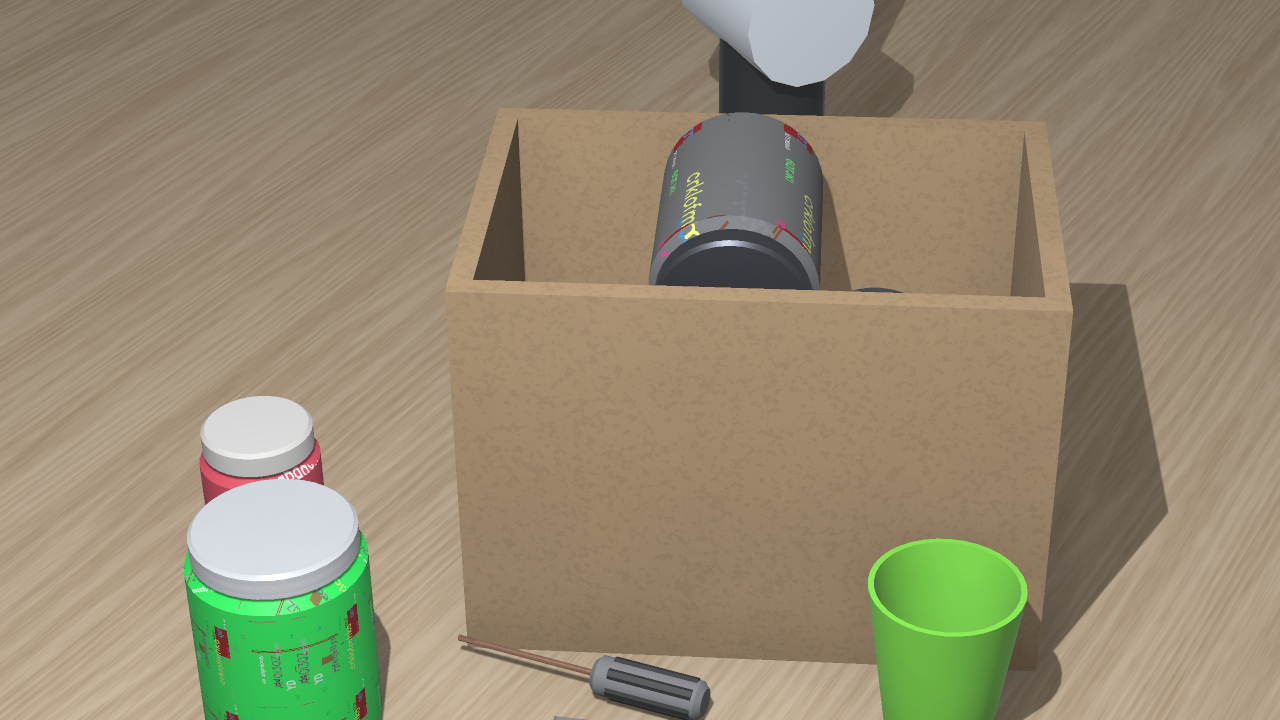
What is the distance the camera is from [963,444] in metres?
1.15

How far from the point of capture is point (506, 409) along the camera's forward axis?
116.3 centimetres

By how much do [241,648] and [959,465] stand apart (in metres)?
0.36

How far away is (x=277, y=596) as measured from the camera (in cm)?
110.4

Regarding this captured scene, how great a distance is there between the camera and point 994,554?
3.826 ft

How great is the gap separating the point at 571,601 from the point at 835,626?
0.454 feet

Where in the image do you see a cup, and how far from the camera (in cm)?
[944, 603], 118.9 cm

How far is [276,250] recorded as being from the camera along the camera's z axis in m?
1.61

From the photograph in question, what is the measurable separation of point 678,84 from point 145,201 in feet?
1.39

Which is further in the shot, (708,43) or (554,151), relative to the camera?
(708,43)

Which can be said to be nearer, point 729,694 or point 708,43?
point 729,694

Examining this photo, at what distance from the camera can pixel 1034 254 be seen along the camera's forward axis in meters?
1.18

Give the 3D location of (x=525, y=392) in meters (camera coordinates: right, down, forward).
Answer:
(-0.057, 0.016, 1.157)

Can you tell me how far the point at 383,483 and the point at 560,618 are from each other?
19.1 cm

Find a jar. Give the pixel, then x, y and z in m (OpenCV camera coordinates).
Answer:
[740, 208], at (0.050, -0.075, 1.160)

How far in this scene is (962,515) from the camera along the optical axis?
3.856ft

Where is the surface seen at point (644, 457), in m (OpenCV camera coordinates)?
(0.002, 0.049, 1.172)

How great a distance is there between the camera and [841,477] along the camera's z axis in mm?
1169

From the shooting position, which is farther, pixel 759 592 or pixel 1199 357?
pixel 1199 357
